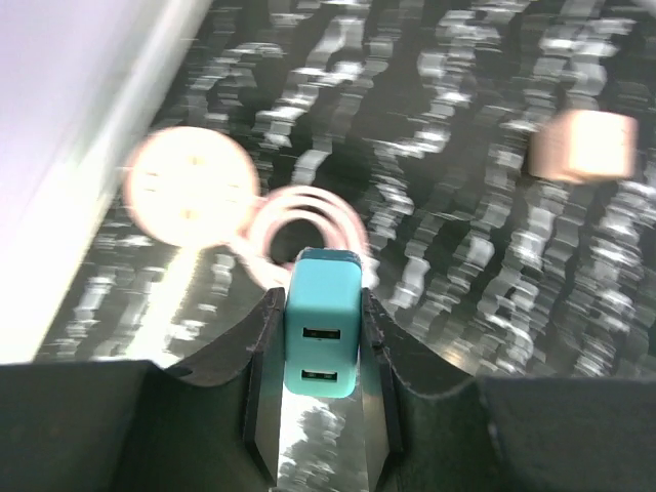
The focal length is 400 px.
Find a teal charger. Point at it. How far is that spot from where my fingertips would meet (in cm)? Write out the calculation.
Where the fingertips would meet: pixel (324, 301), depth: about 14.9 cm
Teal charger: pixel (322, 310), depth: about 13.2 cm
Ahead = object depth - fingertip depth = 13.2 - 14.9 = -1.7 cm
Right of the fingertips: about 0.0 cm
Down from the fingertips: about 0.1 cm
Total distance = sqrt(ahead^2 + right^2 + down^2) = sqrt((-1.7)^2 + 0.0^2 + 0.1^2) = 1.7 cm
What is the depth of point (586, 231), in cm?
43.6
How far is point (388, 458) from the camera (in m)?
0.067
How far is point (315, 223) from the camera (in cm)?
37.5
